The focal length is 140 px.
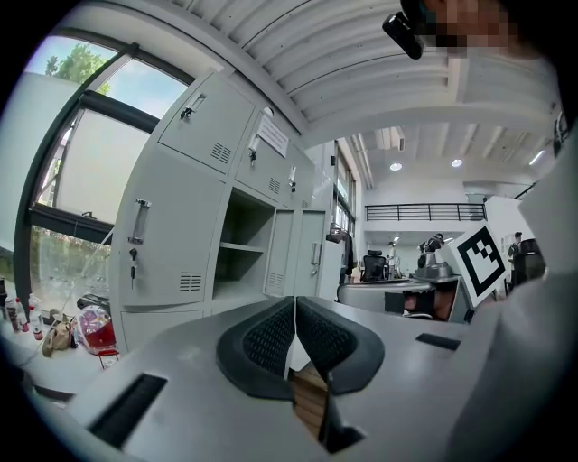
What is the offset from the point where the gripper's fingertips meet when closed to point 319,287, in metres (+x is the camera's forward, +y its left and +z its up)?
(0.427, -0.107, -0.182)

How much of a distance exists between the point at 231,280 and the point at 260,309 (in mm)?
776

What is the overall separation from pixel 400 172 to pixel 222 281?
7.600m

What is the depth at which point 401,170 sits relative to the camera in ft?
16.231

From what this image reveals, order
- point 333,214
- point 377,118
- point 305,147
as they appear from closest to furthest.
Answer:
point 377,118, point 305,147, point 333,214

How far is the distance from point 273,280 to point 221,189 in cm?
43.8

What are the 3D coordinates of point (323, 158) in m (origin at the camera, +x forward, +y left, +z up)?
(2.303, -0.591, 1.334)

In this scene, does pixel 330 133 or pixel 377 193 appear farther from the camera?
pixel 377 193

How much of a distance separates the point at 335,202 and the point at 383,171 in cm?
407.4

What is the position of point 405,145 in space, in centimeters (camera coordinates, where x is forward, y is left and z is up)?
(364.5, -414.2, 311.8)

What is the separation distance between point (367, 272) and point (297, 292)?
296.5 cm

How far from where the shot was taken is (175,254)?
0.316 meters

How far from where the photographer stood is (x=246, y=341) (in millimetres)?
52

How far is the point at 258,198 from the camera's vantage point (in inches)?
22.77

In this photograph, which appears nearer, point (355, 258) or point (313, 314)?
point (313, 314)

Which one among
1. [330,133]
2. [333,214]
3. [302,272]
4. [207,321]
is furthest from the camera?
[333,214]

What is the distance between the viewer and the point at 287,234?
62.8 cm

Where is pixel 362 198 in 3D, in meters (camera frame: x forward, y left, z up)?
(5.660, -3.192, 1.477)

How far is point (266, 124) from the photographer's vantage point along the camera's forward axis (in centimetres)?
59.0

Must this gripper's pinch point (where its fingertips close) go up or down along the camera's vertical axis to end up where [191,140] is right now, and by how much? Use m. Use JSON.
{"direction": "up", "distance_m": 0.346}

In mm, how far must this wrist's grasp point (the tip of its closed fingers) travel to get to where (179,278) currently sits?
404

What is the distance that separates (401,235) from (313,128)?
5720 millimetres

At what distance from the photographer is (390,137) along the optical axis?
358.5cm

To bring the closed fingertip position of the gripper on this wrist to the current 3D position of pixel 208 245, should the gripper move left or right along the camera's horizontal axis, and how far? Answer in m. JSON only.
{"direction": "left", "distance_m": 0.279}

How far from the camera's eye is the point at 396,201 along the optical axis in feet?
16.751

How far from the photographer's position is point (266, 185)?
0.612m

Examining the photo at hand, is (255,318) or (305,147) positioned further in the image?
(305,147)
